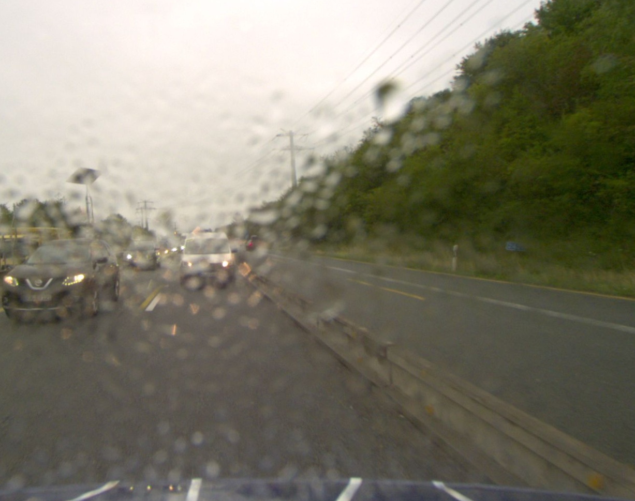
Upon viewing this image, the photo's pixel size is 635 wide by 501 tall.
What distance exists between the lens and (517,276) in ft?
55.8

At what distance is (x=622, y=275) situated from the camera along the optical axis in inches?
602

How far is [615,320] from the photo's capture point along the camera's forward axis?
9.89 m

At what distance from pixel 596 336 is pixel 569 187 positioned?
443 inches

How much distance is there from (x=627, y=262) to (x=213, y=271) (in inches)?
458

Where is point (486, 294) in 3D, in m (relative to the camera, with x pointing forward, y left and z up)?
(13.55, -3.98, -1.11)

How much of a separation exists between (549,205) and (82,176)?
82.3 feet

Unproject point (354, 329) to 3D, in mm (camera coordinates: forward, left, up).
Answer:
(8729, -504, -1389)

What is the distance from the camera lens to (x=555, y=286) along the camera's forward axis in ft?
48.1

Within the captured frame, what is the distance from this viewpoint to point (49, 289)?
7.97 metres

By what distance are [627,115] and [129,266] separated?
20.7m

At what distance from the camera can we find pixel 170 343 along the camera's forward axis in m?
7.35

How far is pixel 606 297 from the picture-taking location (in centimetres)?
1293

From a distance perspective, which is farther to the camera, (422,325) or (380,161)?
(380,161)

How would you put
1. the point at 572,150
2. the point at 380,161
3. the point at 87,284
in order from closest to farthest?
the point at 87,284 < the point at 572,150 < the point at 380,161

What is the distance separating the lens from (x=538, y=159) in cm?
2211

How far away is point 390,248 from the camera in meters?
31.9

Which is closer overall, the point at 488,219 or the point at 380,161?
the point at 488,219

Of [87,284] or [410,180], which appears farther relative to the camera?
[410,180]

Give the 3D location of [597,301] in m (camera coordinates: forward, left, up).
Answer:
(12.42, -5.83, -1.11)

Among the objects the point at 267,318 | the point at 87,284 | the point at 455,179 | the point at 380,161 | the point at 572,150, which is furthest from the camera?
the point at 380,161

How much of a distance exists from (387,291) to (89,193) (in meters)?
23.0

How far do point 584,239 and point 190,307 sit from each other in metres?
13.7
